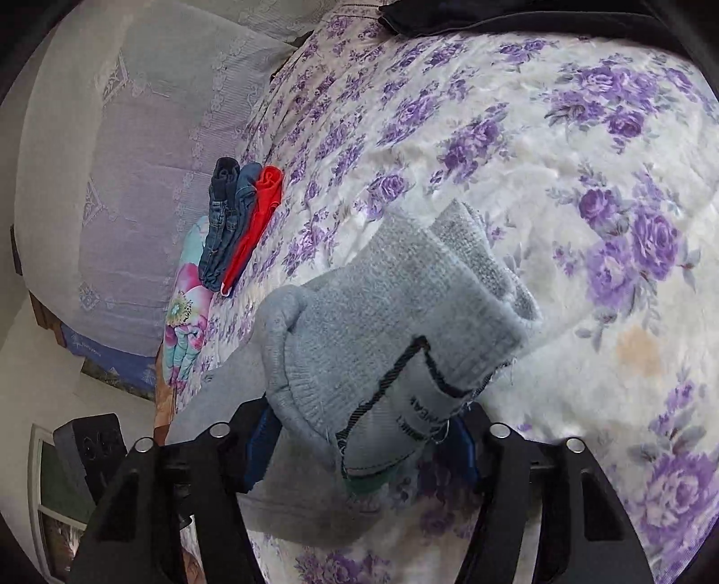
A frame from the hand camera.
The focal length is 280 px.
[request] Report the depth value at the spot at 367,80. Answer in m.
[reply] 0.309 m
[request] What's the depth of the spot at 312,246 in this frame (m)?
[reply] 0.257 m
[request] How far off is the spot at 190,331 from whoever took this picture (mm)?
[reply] 583 mm
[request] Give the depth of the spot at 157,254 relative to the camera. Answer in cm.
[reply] 81.4 cm
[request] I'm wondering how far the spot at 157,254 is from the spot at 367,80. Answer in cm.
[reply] 92.8 cm
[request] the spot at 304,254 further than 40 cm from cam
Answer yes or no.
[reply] No
